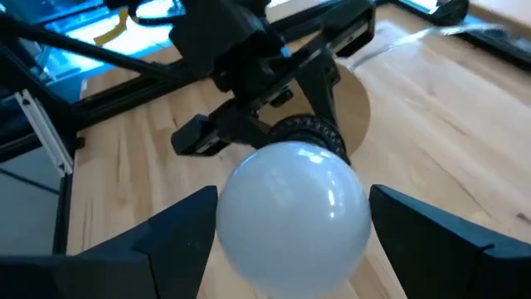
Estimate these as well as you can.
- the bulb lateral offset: 0.003 m left.
